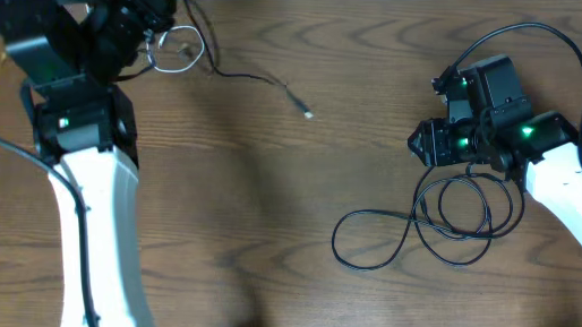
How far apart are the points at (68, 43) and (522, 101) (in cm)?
47.3
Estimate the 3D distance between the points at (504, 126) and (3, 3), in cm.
50.9
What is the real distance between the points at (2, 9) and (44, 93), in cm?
7.7
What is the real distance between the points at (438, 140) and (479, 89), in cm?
10.9
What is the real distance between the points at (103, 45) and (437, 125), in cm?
41.2
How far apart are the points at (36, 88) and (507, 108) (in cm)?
48.5
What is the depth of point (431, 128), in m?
0.702
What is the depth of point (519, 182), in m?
0.576
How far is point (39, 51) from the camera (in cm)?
43.0
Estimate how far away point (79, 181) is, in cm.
45.6
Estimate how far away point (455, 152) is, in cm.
70.5
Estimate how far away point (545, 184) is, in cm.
52.9
